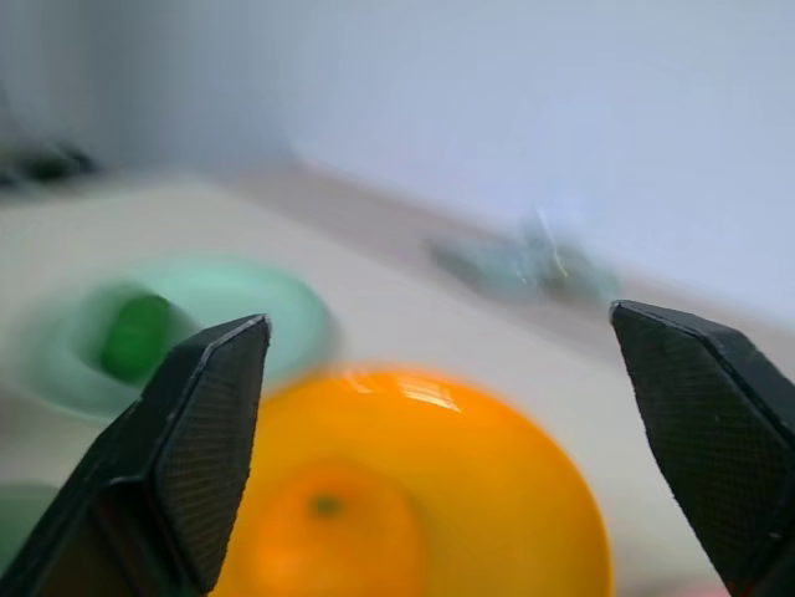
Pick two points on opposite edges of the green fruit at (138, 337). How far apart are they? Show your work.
Actual span ≈ 5.9 cm
Edges: (113, 377), (163, 299)
Apparent span = √((163 − 113)² + (377 − 299)²) = 93 px
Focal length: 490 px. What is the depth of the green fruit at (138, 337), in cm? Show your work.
Distance from the camera = focal length × actual span / apparent span = 490 × 5.9 / 93 = 31.1 cm
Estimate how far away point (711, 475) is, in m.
0.07
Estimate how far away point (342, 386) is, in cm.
31.6
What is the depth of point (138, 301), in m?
0.33
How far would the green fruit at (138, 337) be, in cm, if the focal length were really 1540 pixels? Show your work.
Distance from the camera = focal length × actual span / apparent span = 1540 × 5.9 / 93 = 97.7 cm
